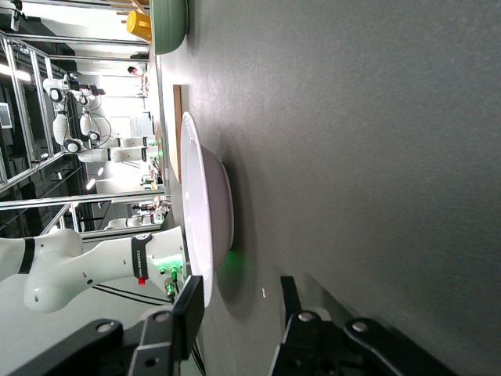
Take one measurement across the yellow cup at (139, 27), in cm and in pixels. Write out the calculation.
Actual span ~ 6.3 cm
Edge pixels: (137, 36), (144, 15)
Span in pixels = sqrt((144 - 137)**2 + (36 - 15)**2) = 22 px
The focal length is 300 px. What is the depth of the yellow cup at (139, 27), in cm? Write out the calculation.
Depth = focal length * actual span / span in pixels = 300 * 6.3 / 22 = 85.9 cm
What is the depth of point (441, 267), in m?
0.086
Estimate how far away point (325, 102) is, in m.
0.136
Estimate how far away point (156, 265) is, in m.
0.823
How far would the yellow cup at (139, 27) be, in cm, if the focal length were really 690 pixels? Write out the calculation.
Depth = focal length * actual span / span in pixels = 690 * 6.3 / 22 = 197.6 cm
